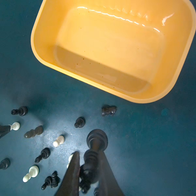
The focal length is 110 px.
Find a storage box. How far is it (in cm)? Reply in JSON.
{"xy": [35, 42], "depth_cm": 19.9}
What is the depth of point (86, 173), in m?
0.083
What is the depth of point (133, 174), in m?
0.219
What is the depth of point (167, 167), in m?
0.210
